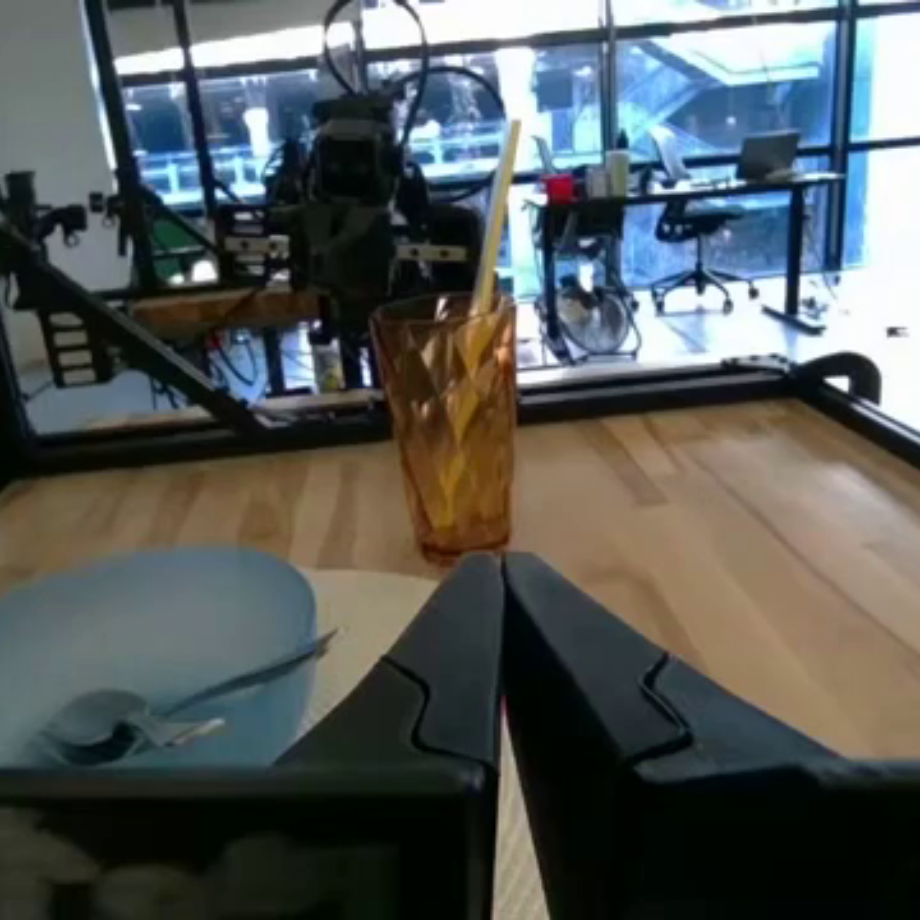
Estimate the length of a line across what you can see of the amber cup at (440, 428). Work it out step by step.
Actual size: about 7.4 cm
Endpoints: (394, 436), (515, 417)
Size in pixels = sqrt((515 - 394)^2 + (436 - 417)^2) = 122 px
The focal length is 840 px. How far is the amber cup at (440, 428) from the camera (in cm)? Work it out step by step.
Depth = focal length * actual size / size in pixels = 840 * 7.4 / 122 = 51.0 cm
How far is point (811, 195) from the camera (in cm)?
460.4
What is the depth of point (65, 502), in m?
0.691
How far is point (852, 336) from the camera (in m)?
4.032
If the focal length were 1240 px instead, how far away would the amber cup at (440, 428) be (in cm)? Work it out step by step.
Depth = focal length * actual size / size in pixels = 1240 * 7.4 / 122 = 75.2 cm
